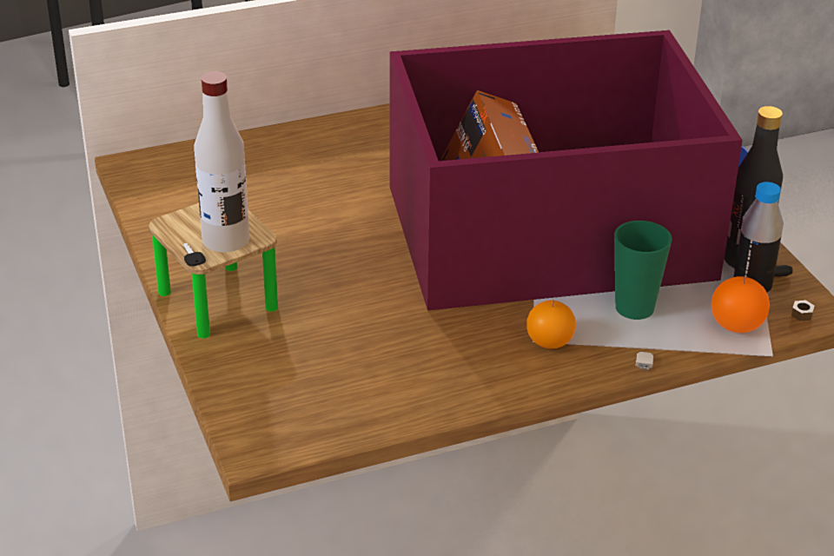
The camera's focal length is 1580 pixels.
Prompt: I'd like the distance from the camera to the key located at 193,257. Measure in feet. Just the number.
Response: 6.4

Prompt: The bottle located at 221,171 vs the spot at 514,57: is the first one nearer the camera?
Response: yes

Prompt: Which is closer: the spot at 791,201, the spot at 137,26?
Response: spot at 137,26

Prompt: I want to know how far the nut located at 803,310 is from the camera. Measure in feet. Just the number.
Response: 6.7

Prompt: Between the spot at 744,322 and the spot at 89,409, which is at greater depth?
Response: spot at 89,409

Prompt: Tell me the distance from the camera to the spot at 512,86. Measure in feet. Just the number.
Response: 7.3

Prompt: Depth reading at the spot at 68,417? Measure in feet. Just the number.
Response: 10.0

